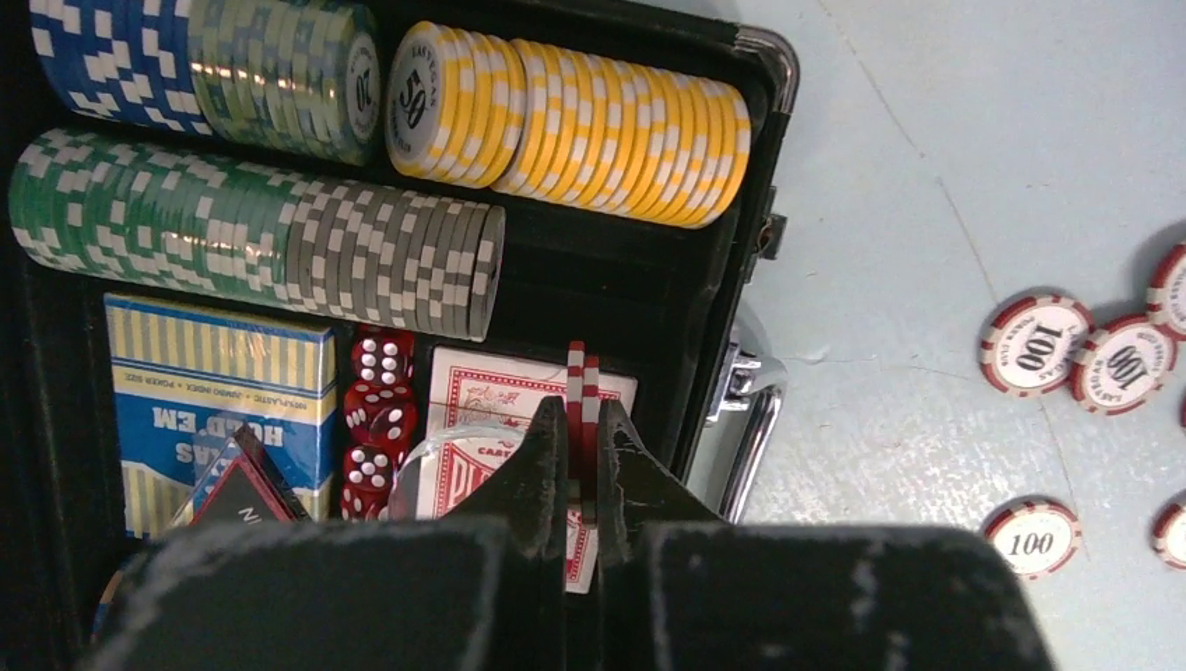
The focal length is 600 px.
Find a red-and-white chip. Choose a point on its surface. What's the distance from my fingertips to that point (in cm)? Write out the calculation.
Where the fingertips would meet: at (587, 408), depth ~ 14.9 cm
Red-and-white chip: at (1035, 332), depth ~ 21.6 cm
Ahead = object depth - fingertip depth = 21.6 - 14.9 = 6.7 cm
Right of the fingertips ~ 16.1 cm
Down from the fingertips ~ -2.0 cm
Distance = sqrt(ahead**2 + right**2 + down**2) = sqrt(6.7**2 + 16.1**2 + (-2.0)**2) = 17.6 cm
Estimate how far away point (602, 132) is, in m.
0.148
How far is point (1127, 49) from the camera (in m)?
0.185
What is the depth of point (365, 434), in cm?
19.6
